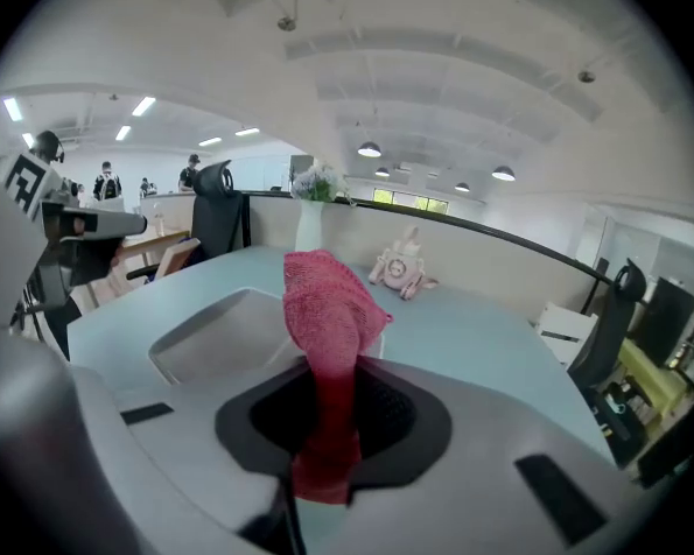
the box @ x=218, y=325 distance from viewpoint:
0.21 metres.
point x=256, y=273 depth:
0.52 metres.
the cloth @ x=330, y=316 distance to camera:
0.09 metres.
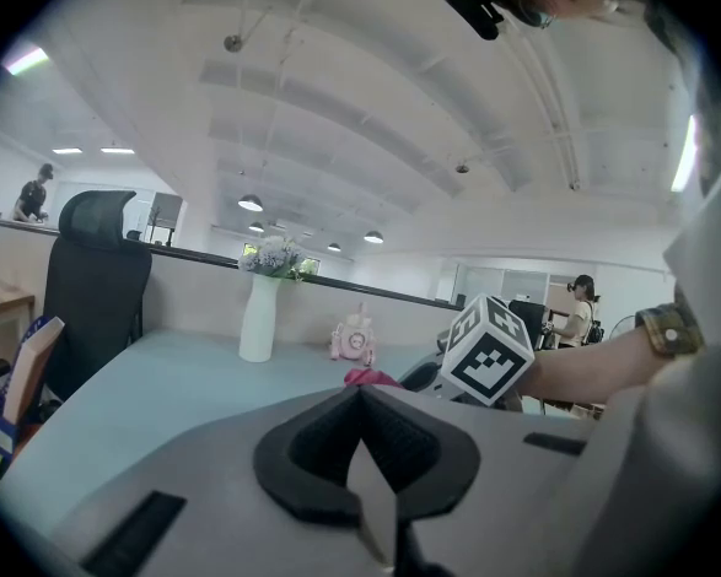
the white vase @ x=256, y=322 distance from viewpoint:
0.44 metres.
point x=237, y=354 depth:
0.44 metres.
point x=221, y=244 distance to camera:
4.62 metres.
